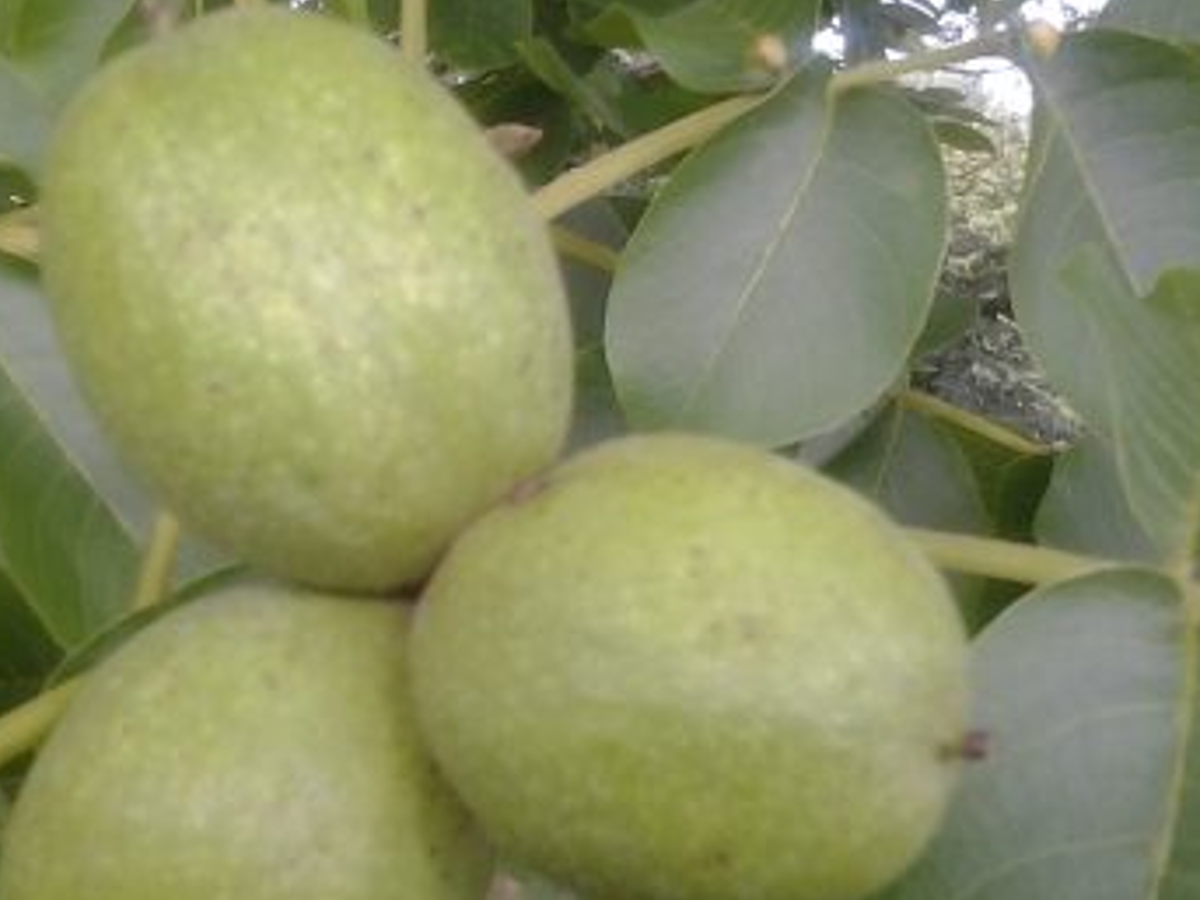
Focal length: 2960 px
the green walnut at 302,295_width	49 millimeters
